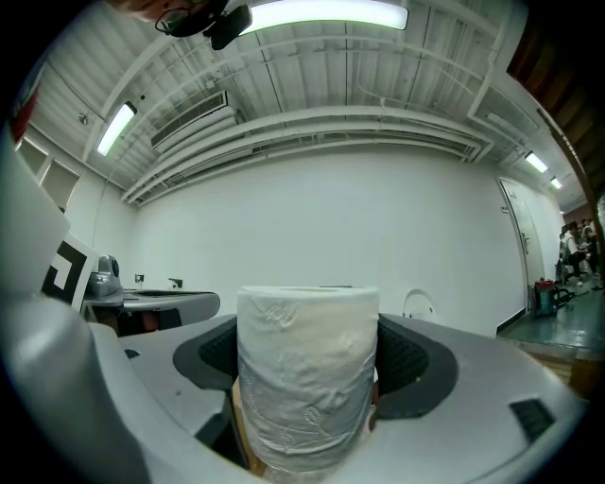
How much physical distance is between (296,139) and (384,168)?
111.7 centimetres

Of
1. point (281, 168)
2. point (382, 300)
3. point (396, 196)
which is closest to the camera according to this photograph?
point (382, 300)

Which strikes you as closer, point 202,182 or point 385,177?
point 385,177

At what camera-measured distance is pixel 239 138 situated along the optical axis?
4.529 feet

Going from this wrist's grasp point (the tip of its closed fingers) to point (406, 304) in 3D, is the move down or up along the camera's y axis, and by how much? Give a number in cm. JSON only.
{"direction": "down", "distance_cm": 45.5}

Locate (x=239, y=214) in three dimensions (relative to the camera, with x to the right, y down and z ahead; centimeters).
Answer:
(-74.6, -33.6, 152.8)

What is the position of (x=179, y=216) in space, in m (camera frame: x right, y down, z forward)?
(-1.914, -0.405, 1.738)

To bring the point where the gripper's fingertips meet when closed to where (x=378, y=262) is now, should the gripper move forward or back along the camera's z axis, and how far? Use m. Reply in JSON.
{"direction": "forward", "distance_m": 1.055}

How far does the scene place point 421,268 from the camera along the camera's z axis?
1.083 meters

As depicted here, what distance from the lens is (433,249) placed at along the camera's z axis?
1.104 m

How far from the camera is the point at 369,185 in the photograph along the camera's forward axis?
1.370 metres

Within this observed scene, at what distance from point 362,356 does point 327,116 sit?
6.896 feet

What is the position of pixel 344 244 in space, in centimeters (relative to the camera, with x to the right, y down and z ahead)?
(35.5, 0.8, 124.7)

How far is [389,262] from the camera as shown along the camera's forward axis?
1.146 metres

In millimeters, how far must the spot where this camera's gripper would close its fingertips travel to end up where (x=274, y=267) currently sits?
1229

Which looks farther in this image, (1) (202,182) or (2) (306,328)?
(1) (202,182)

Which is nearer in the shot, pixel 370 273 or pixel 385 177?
pixel 370 273

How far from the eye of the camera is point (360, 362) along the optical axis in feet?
0.234

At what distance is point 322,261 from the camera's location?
4.057 ft

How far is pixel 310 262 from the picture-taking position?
1250 mm

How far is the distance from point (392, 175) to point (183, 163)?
2.696 meters

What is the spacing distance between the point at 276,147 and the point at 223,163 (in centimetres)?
80.0

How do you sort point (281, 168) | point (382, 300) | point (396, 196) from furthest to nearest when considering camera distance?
point (281, 168)
point (396, 196)
point (382, 300)

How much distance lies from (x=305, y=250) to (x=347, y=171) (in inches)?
39.15

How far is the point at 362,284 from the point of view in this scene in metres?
1.135

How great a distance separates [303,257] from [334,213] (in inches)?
20.34

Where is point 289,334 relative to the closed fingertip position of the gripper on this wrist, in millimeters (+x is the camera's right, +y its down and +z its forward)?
(-1, -4, -37)
